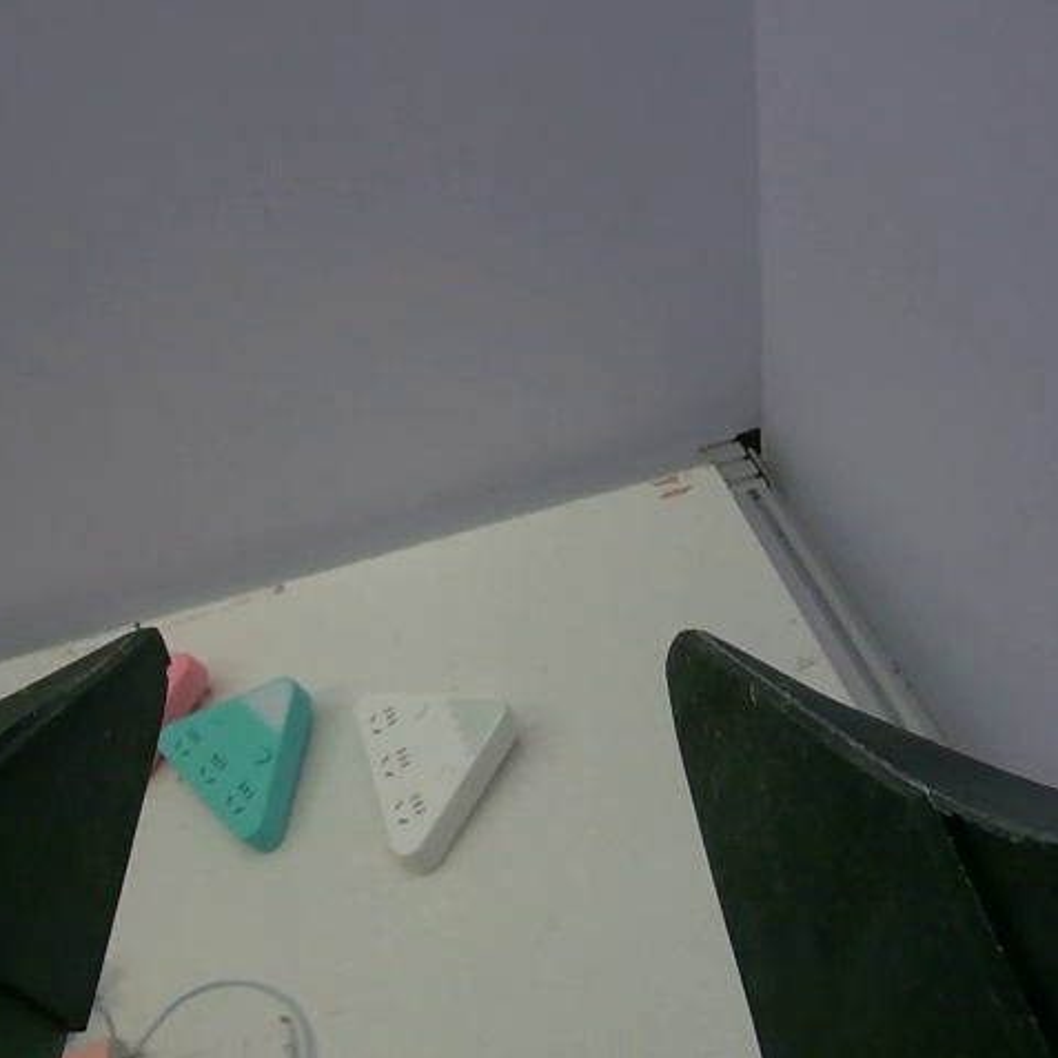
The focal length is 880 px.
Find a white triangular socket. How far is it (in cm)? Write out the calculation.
Location: (438, 748)
Edge pixels: (435, 697), (435, 866)
Size in pixels = 866 - 697 = 169 px
Real size ≈ 12.2 cm
Distance from the camera = focal length × real size / size in pixels = 880 × 12.2 / 169 = 63.5 cm
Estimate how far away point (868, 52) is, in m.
0.502
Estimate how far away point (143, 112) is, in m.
0.620
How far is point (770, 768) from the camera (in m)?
0.108
